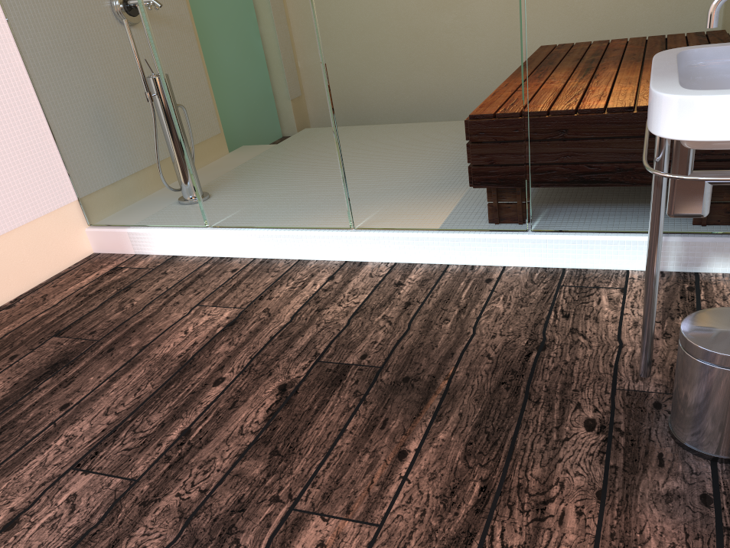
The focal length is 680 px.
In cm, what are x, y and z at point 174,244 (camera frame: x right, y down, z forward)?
(-85, -13, 304)

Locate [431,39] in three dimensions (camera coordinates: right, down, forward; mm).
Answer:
(216, -764, 2249)

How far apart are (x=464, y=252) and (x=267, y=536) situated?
1.40 meters

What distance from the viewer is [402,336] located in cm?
212

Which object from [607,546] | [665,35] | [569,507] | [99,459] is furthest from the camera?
[665,35]

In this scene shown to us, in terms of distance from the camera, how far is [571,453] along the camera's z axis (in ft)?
5.05

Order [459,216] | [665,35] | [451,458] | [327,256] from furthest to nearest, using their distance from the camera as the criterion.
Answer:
[327,256] → [459,216] → [665,35] → [451,458]

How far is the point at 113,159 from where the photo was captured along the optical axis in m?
2.95

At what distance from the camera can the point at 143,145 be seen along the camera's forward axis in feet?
9.38

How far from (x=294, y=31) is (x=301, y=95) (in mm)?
217

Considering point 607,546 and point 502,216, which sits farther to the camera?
point 502,216

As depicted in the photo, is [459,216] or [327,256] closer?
[459,216]

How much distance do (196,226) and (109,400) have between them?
3.71ft

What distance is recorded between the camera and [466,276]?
2.47 metres

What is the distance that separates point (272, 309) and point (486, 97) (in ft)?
3.38

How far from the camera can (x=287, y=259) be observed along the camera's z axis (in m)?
2.85

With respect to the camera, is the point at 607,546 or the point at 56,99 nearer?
the point at 607,546

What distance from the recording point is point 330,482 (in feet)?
5.11

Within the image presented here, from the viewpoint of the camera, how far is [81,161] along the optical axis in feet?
9.92

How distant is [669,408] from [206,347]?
140 cm

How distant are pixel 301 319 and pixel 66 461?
2.84 feet

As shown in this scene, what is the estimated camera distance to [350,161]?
2.55 m

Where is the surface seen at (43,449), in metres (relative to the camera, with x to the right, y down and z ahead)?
(-0.87, 0.48, 1.82)
